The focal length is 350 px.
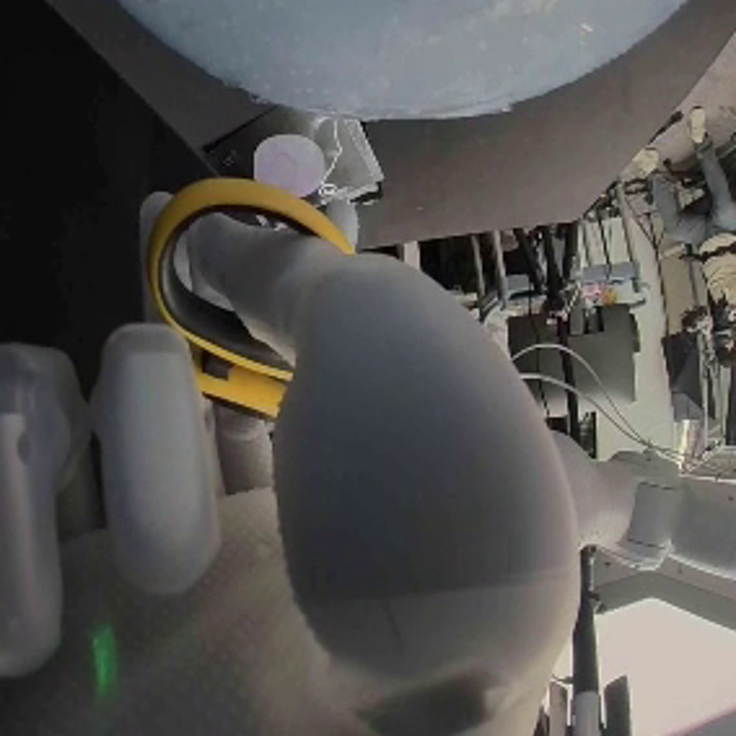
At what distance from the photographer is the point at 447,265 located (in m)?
1.889

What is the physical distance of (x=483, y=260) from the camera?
164.1 cm

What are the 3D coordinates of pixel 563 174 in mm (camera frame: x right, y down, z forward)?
(296, -212, 448)

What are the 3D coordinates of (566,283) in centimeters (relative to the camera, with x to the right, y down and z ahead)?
(48.2, -14.7, 77.7)

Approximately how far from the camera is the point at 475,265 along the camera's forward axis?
1634 millimetres

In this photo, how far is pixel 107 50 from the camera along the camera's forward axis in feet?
0.544

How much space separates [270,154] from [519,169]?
32.9 cm

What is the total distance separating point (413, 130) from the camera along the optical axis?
0.339m

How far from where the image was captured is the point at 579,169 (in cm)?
43.5

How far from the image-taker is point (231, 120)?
0.922ft

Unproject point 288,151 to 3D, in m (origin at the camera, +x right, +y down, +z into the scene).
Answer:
(-0.079, -0.184, 0.335)

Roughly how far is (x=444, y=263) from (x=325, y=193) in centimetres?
160.8

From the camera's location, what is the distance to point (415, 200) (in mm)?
482

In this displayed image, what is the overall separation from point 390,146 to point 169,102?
23.5 cm

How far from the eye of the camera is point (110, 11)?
5.53 inches

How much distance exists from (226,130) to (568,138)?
1.320 ft

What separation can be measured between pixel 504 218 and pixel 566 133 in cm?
21.5
